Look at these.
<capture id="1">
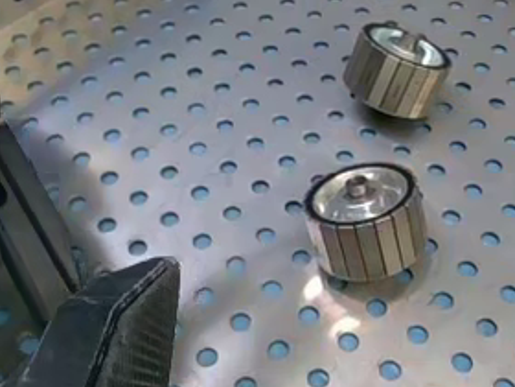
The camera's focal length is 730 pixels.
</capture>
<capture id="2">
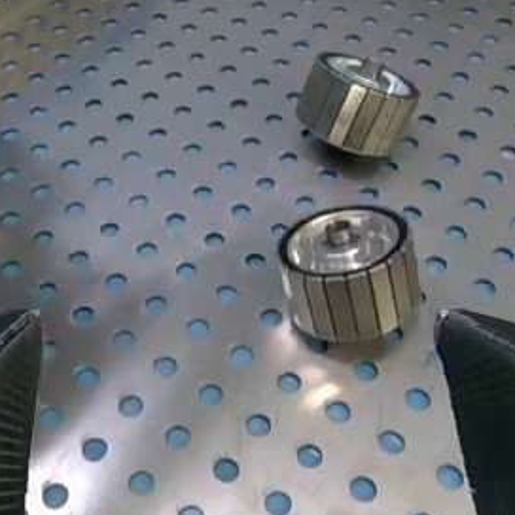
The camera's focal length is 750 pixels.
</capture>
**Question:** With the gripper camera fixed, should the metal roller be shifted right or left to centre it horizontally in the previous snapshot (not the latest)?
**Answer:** left

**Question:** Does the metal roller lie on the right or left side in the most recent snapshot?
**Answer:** right

